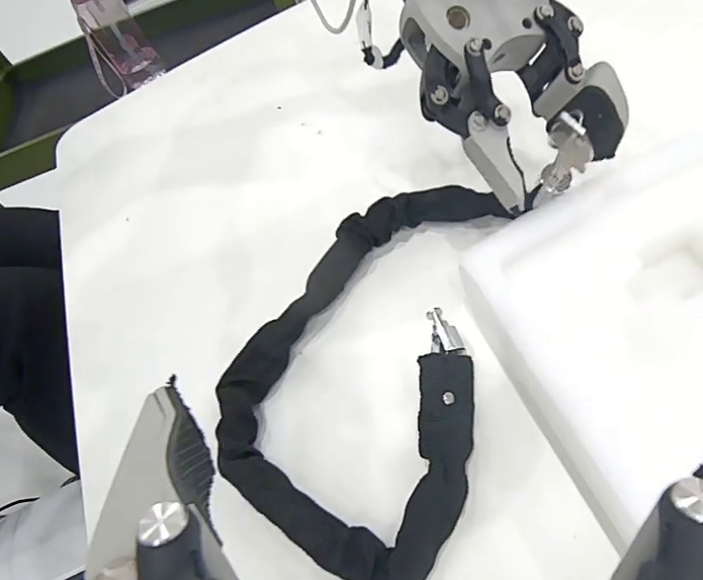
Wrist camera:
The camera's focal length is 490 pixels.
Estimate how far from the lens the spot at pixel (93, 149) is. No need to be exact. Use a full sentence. The range from the camera to the spot at pixel (93, 149) is 0.55 meters.
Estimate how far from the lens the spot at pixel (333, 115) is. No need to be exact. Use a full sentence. The range from the camera to the spot at pixel (333, 115) is 0.46 meters.
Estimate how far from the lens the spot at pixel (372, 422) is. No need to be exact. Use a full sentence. The range from the camera to the spot at pixel (372, 422) is 0.28 meters.
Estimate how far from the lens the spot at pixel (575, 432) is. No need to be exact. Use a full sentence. The range from the camera to the spot at pixel (575, 432) is 0.20 meters.
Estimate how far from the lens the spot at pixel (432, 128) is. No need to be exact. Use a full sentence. The range from the camera to the spot at pixel (432, 128) is 0.40 meters.
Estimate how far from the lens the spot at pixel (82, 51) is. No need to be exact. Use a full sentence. The range from the camera to the spot at pixel (82, 51) is 1.10 meters.
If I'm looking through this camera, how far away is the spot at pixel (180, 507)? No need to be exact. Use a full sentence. The spot at pixel (180, 507) has a depth from the camera of 0.08 meters.
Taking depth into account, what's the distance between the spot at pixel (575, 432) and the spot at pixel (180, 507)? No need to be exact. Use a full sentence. distance from the spot at pixel (575, 432) to the spot at pixel (180, 507) is roughly 0.18 meters
